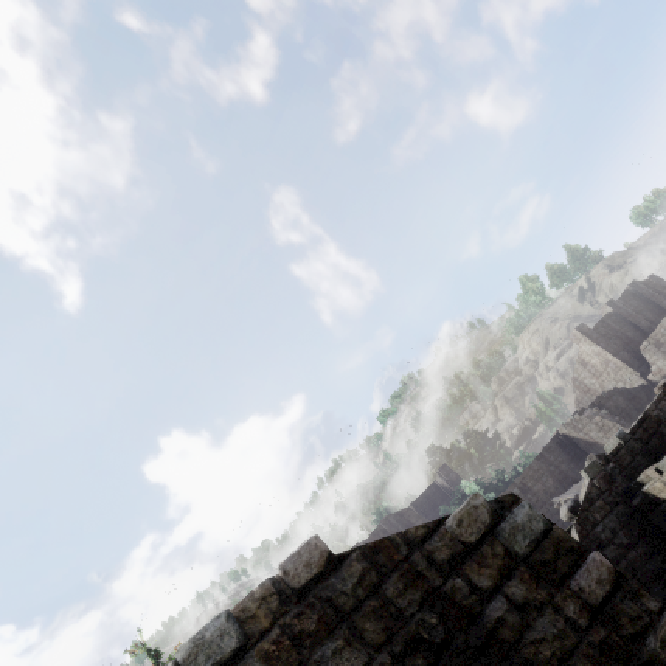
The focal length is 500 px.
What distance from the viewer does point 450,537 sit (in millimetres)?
5855

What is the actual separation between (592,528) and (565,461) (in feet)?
81.2

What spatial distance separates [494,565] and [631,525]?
334 inches

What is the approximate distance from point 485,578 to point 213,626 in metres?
3.05

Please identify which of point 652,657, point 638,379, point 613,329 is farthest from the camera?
point 613,329

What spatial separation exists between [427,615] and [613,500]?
364 inches

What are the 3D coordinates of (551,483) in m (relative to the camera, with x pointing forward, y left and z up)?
(32.81, -15.20, -10.48)

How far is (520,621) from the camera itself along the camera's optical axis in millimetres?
5286

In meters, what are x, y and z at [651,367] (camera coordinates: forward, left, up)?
(39.33, -26.84, -2.94)

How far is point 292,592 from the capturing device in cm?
559

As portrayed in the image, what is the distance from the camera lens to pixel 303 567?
568 centimetres

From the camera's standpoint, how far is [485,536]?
19.1ft

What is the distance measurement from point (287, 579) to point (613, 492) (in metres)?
10.4

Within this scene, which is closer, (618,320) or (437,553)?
(437,553)

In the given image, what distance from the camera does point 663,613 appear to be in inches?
206

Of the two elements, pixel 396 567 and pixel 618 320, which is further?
pixel 618 320

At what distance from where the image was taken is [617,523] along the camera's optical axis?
11.7 meters

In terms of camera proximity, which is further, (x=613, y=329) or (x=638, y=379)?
(x=613, y=329)

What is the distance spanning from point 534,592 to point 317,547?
256 centimetres

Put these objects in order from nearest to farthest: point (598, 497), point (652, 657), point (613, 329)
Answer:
point (652, 657) → point (598, 497) → point (613, 329)

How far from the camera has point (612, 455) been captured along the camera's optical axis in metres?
12.9

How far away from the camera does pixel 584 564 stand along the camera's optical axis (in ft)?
18.3

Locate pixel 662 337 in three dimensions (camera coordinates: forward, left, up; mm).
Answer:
(35068, -24768, -406)
